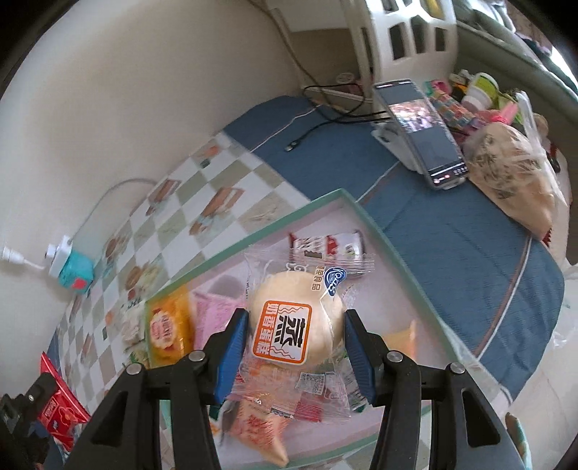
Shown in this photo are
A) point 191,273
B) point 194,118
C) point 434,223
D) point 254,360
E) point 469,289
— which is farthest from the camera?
point 194,118

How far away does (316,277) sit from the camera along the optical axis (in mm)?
122

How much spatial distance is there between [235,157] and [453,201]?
0.36 m

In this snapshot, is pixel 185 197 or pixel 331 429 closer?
pixel 331 429

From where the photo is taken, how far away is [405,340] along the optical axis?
14.4 centimetres

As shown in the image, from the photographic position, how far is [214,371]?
0.07 metres

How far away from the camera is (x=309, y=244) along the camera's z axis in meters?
0.22

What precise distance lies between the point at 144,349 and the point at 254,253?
0.810 ft

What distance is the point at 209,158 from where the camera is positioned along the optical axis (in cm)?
39.9

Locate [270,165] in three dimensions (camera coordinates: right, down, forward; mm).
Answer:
(-35, -141, 330)

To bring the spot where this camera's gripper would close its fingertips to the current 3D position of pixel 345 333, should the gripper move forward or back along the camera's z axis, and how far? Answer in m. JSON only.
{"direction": "back", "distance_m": 0.021}

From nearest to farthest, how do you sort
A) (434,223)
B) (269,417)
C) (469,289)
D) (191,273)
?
(269,417), (469,289), (434,223), (191,273)

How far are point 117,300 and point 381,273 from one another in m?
0.44

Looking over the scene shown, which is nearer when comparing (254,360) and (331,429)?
(254,360)

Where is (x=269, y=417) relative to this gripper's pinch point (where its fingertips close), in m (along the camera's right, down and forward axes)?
(-0.020, 0.092, 0.012)

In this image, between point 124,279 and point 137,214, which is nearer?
point 124,279

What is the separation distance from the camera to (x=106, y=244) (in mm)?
416

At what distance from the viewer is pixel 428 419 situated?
0.13 metres

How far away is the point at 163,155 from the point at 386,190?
0.47 m

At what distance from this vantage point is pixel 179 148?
42.5 cm

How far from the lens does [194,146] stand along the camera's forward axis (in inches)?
17.25

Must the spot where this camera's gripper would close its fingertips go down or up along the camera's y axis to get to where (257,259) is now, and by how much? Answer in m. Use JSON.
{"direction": "up", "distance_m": 0.033}

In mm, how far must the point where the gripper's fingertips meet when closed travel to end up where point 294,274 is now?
26

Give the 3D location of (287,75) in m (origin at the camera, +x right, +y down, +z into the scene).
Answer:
(-0.014, -0.461, 0.436)

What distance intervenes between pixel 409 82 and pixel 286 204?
0.860ft

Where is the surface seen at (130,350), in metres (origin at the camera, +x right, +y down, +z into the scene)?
(-0.259, 0.153, 0.260)

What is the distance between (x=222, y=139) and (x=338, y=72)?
15.17 inches
